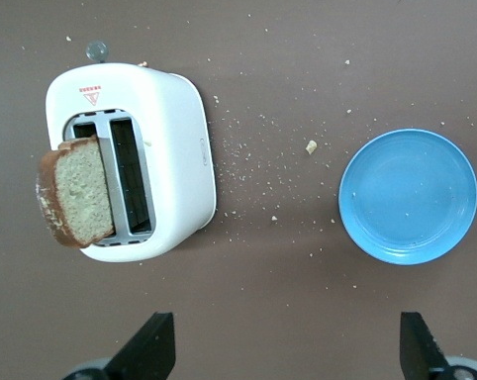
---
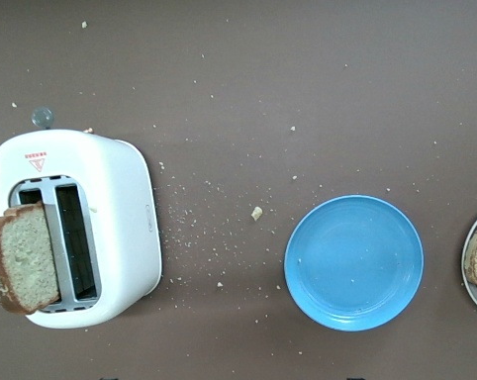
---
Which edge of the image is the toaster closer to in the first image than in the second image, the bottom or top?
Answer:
top
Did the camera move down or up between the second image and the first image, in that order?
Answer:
down
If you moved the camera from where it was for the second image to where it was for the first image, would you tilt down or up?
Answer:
down
